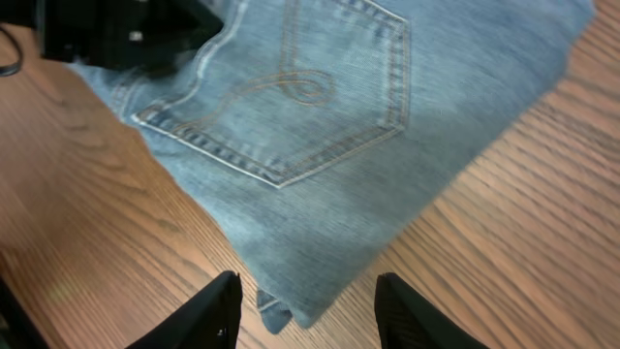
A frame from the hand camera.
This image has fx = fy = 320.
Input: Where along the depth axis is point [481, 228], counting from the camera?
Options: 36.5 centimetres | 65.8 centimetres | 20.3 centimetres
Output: 20.3 centimetres
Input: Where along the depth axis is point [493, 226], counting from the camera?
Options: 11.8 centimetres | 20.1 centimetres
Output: 20.1 centimetres
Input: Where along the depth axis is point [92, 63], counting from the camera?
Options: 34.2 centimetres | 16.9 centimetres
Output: 16.9 centimetres
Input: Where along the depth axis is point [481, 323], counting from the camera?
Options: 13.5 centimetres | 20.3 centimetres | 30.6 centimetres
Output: 20.3 centimetres
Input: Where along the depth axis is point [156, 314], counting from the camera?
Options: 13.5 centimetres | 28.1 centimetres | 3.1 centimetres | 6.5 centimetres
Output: 28.1 centimetres
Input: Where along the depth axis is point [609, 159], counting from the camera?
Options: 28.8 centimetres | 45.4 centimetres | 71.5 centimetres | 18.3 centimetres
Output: 18.3 centimetres
